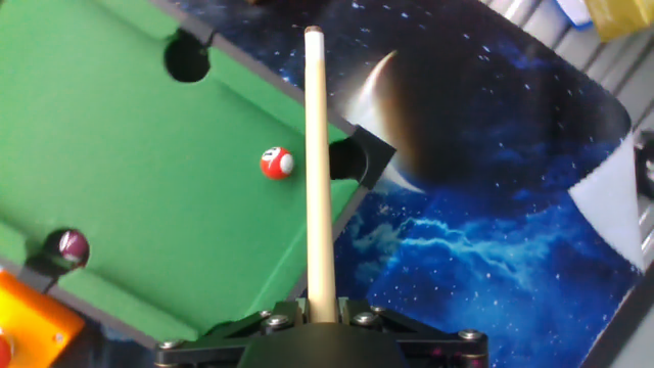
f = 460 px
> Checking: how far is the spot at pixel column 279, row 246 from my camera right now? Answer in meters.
0.370 meters
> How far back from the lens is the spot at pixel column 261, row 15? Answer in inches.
16.0 inches
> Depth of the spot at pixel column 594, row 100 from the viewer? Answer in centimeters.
44.8 centimeters
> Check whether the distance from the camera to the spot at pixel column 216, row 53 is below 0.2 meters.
no
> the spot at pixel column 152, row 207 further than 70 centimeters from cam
no
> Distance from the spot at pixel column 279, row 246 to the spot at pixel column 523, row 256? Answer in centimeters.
24.6 centimeters
